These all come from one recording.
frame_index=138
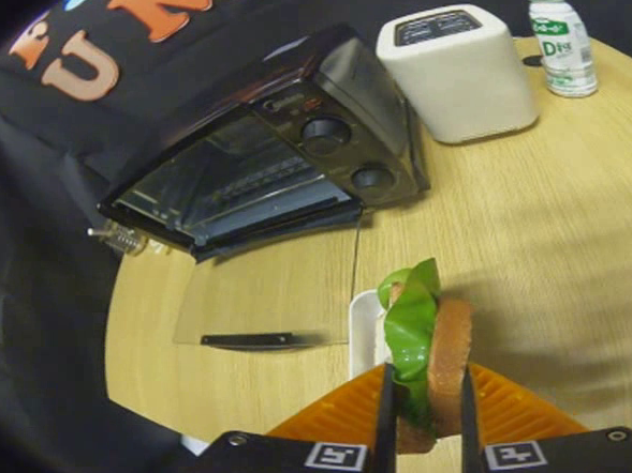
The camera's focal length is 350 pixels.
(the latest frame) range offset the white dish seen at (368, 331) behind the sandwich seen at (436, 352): 6.2 inches
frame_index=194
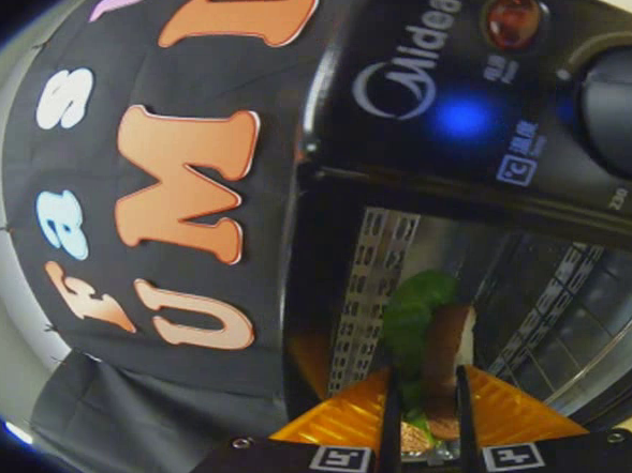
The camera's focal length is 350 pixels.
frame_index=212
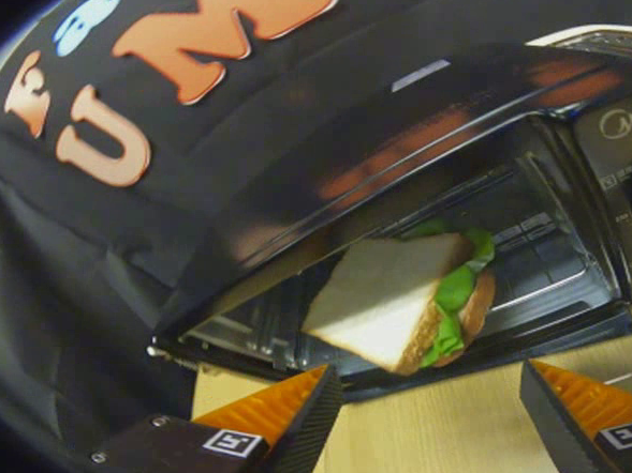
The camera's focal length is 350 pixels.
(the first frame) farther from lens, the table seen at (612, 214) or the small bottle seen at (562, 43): the small bottle
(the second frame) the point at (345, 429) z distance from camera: 3.6 inches
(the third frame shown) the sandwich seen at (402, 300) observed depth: 8.0 inches
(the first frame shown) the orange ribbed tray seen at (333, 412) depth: 4.0 inches
